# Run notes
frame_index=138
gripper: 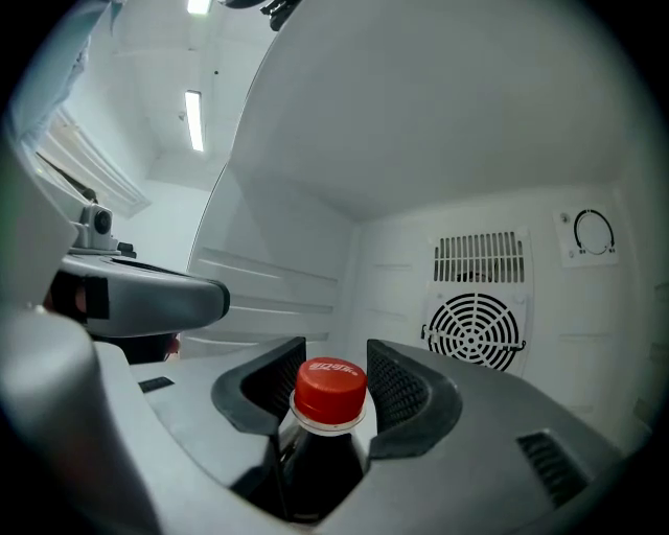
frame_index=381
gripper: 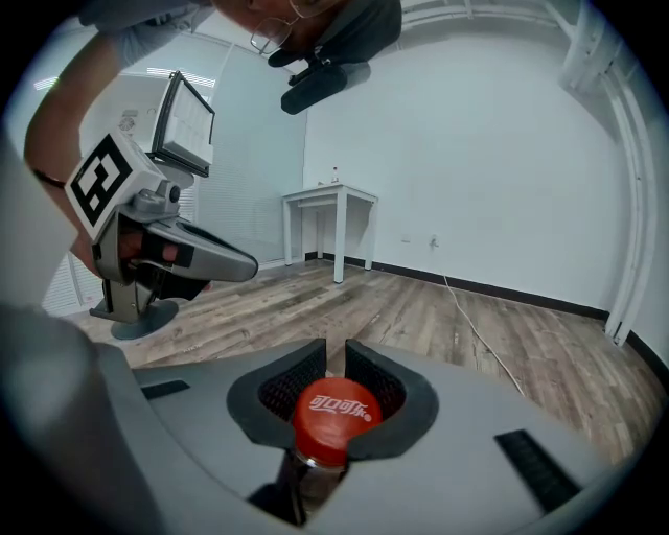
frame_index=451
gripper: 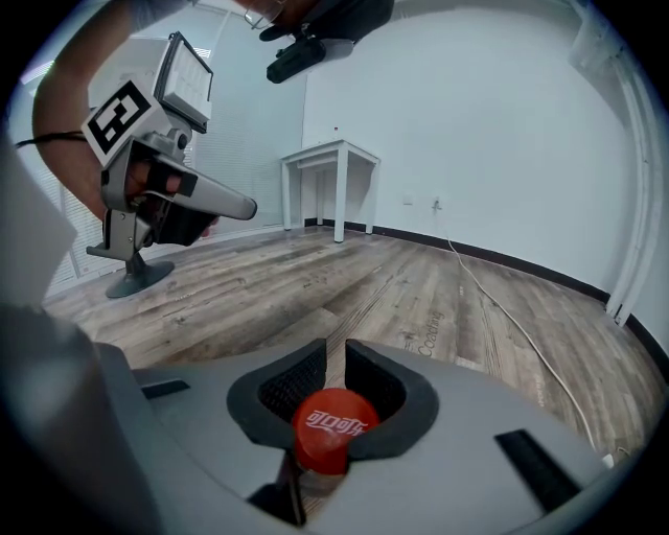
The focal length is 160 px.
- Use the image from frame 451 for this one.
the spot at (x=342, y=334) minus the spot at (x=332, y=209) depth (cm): -148.4
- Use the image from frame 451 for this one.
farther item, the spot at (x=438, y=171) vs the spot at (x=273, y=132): spot at (x=273, y=132)
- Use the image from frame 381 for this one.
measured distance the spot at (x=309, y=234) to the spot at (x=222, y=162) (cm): 121.6
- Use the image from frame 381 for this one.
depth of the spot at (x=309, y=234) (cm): 193.8
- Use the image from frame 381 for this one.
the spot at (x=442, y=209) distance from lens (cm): 113.2
